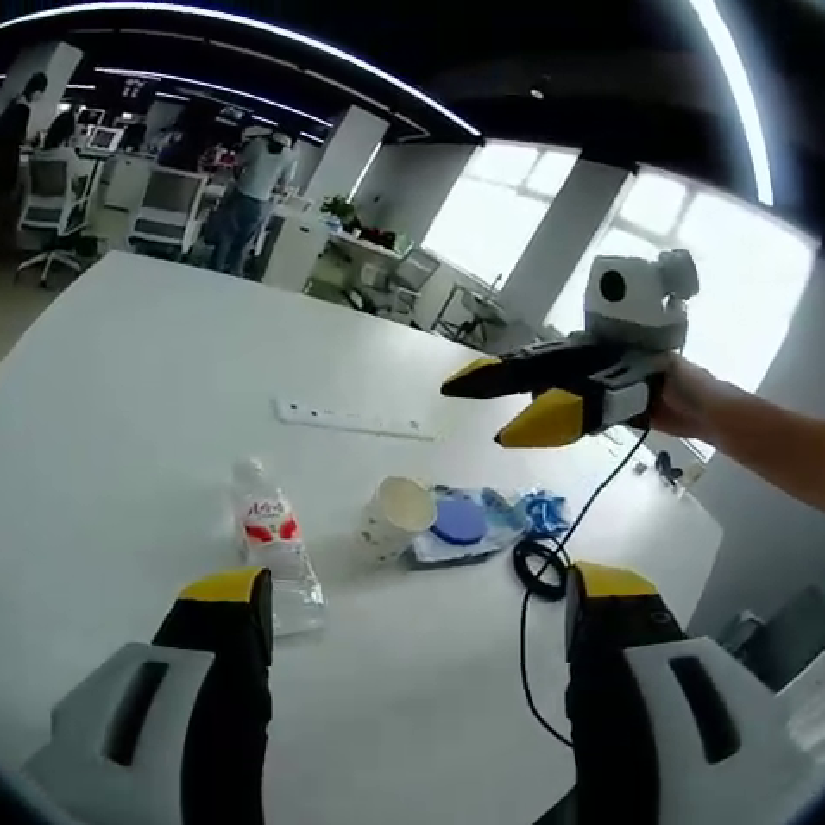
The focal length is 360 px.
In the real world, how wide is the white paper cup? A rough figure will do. about 5 cm
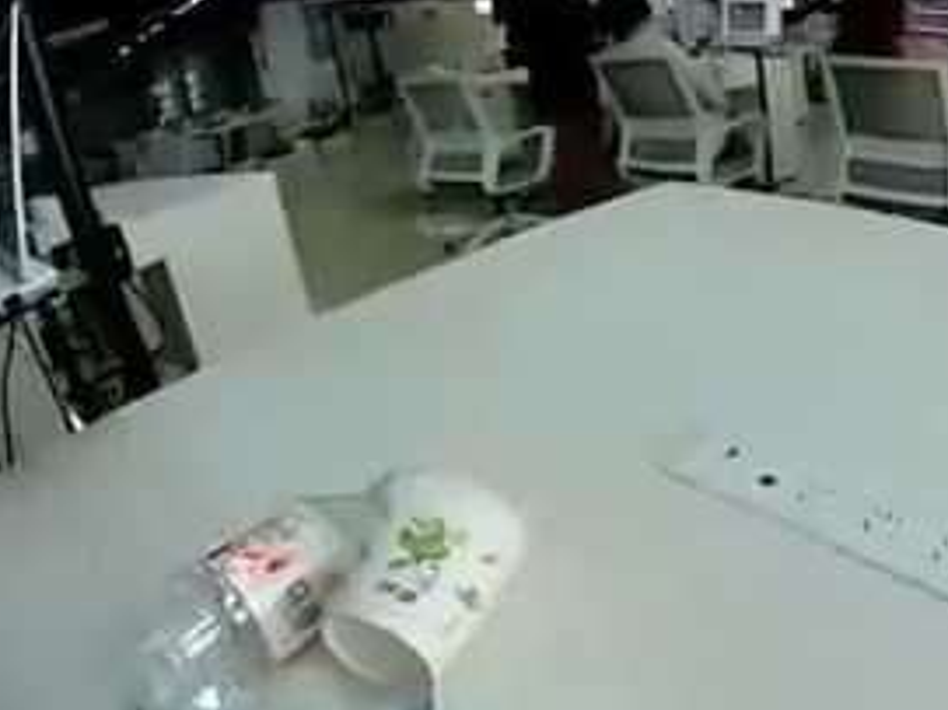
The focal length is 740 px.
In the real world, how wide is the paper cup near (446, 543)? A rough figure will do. about 5 cm
